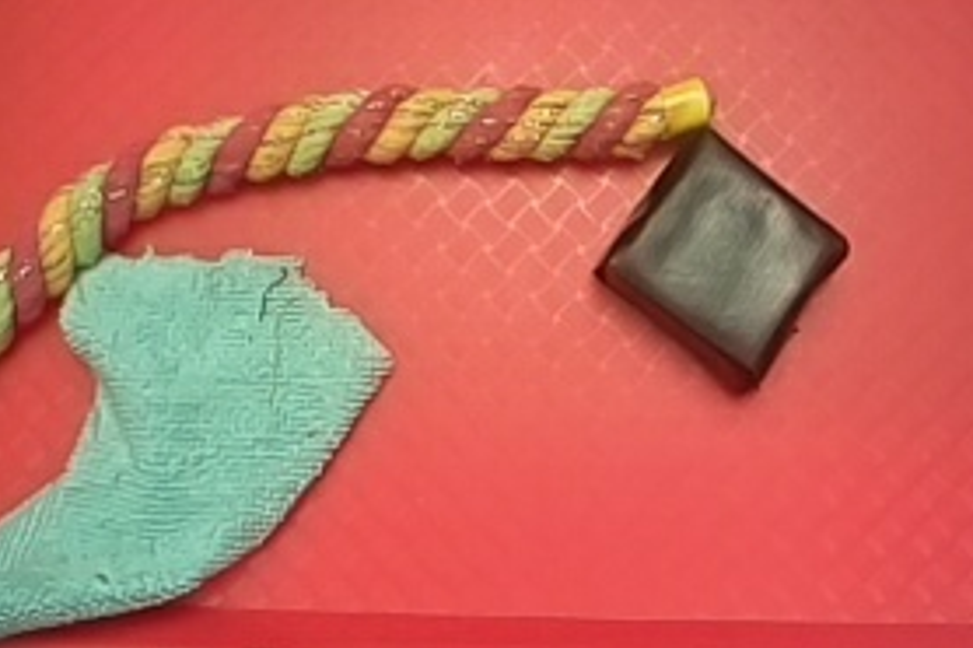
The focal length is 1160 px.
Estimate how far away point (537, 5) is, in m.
0.294
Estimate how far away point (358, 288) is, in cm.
28.8
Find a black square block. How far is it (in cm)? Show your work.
Position in the image: (726, 260)
Edge pixels: (646, 198), (796, 318)
Size in the image = sqrt((796 - 646)**2 + (318 - 198)**2) = 192 px
Physical size ~ 4.4 cm
Depth = focal length * physical size / size in the image = 1160 * 4.4 / 192 = 26.6 cm
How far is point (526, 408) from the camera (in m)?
0.285
